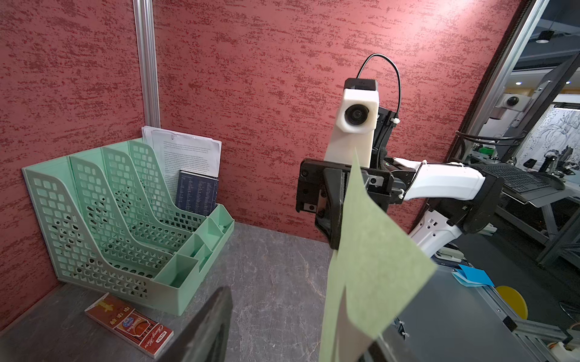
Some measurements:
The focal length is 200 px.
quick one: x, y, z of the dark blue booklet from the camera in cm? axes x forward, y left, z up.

[69.1, 31.0, -5.5]

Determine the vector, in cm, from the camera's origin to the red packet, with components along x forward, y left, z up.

[42.1, 29.1, -30.3]

